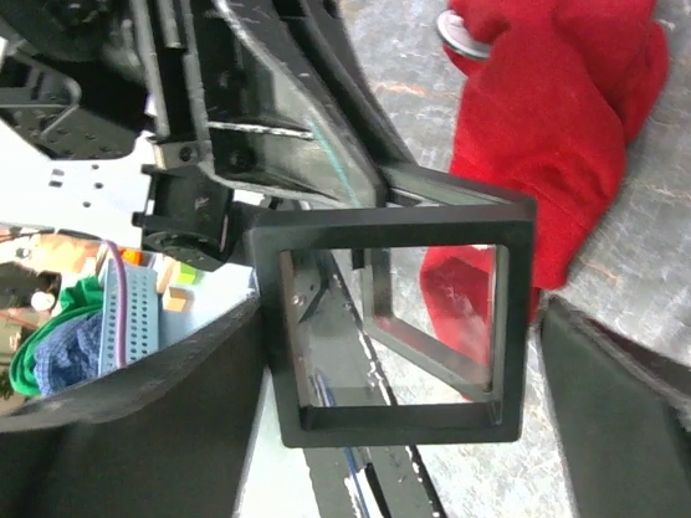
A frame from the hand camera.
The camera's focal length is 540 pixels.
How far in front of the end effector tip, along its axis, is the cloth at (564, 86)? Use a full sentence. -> Projected onto the approach axis, the distance from the fingertips to the cloth at (564, 86) comes to 0.122 meters.
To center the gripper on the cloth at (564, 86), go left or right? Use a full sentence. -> For alignment with the cloth at (564, 86), the direction of travel is right.
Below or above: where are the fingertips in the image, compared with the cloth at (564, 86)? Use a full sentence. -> The fingertips appear below the cloth at (564, 86) in the image.
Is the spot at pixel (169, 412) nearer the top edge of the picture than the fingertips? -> No.
